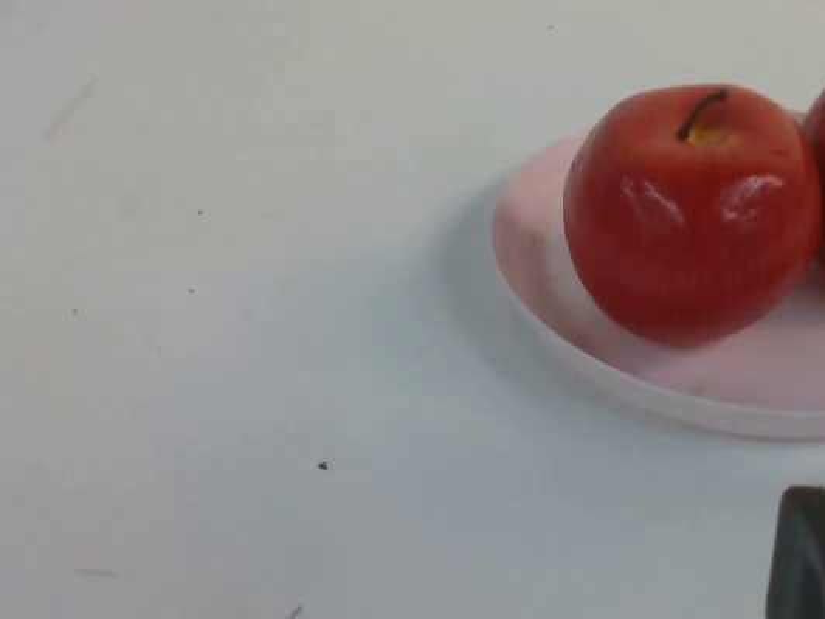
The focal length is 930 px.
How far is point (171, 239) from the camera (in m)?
0.375
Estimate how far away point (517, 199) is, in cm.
36.9
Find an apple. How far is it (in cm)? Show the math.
Pixel: (693, 213)
Edge pixels: (692, 86), (692, 345)
Size in pixels = 345 - 86 = 259 px
Actual size ~ 8.0 cm
Distance from the camera = focal length * actual size / size in pixels = 930 * 8.0 / 259 = 28.7 cm
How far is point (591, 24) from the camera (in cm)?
50.7
